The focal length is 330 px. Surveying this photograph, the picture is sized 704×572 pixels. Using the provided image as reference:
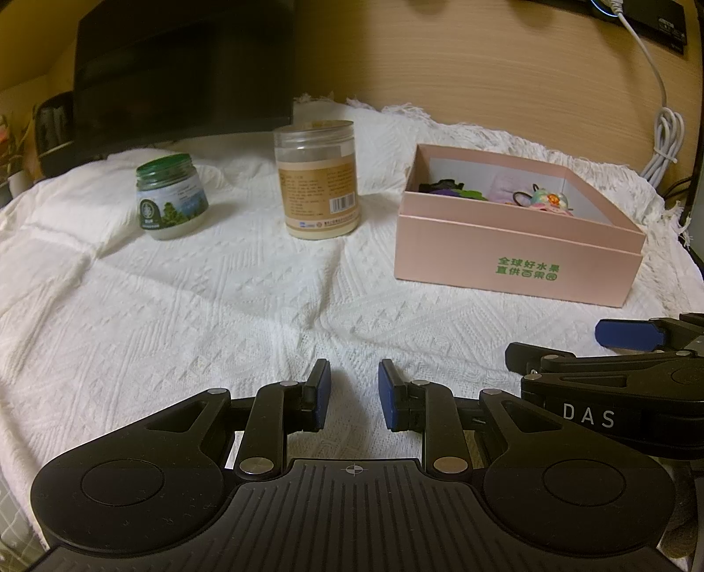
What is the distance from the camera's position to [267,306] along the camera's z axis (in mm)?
220

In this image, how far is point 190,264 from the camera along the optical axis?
0.891 feet

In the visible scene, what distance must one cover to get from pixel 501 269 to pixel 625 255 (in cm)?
10.4

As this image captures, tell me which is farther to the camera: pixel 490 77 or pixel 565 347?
pixel 490 77

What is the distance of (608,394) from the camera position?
84 mm

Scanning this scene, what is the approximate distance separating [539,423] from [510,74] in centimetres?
44.1

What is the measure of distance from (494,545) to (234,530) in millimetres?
42

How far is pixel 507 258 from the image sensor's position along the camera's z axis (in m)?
0.21

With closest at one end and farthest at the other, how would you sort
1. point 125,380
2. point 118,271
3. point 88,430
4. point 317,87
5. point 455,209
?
point 88,430 → point 125,380 → point 455,209 → point 118,271 → point 317,87

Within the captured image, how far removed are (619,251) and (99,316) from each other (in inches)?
15.99

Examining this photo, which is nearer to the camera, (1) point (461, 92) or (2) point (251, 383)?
(2) point (251, 383)

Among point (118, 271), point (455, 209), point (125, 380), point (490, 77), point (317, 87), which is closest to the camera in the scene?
point (125, 380)

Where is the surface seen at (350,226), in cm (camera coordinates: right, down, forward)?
(-0.4, -5.6, 30.6)

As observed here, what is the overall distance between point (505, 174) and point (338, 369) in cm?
30.8

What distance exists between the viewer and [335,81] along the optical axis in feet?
1.47

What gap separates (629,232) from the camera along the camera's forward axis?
0.18m

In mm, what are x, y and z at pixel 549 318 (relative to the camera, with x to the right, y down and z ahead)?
(139, 23, 206)

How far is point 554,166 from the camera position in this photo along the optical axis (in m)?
0.32

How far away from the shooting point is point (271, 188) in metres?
0.41

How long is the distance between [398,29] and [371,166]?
0.22 m

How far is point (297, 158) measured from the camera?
0.26 meters

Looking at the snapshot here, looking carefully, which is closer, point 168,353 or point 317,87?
point 168,353

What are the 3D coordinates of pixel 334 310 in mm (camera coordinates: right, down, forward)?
(-13, 16, 218)
